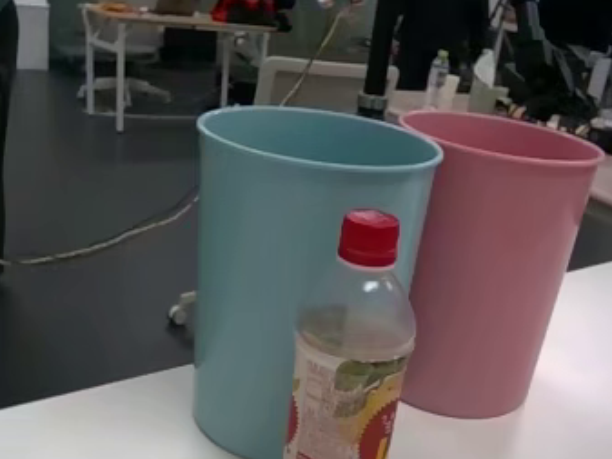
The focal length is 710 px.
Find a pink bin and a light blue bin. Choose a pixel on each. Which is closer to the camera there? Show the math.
Pink bin: pixel (494, 256), depth ~ 52.8 cm
Light blue bin: pixel (296, 267), depth ~ 43.3 cm
Compare the depths: 43.3 < 52.8
Answer: light blue bin
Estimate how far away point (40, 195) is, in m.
3.486
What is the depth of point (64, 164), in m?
4.028
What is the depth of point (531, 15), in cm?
95.8
